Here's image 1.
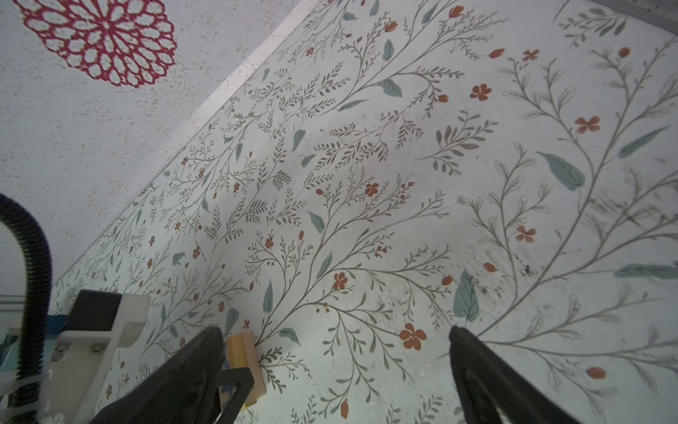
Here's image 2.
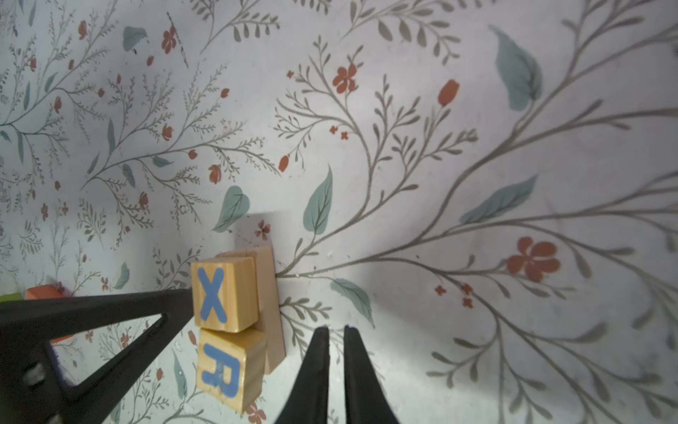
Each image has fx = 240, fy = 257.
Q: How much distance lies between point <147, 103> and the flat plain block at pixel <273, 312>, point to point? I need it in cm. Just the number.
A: 17.4
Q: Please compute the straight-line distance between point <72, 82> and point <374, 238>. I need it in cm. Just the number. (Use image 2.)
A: 31.3
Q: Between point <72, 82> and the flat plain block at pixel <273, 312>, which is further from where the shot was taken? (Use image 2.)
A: point <72, 82>
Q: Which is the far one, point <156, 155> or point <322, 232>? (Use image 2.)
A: point <156, 155>
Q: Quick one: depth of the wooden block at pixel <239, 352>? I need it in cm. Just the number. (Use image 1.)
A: 23.4
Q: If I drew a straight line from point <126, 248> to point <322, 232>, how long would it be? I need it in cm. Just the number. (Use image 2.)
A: 17.7
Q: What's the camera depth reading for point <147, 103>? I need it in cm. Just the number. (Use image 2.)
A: 17.8
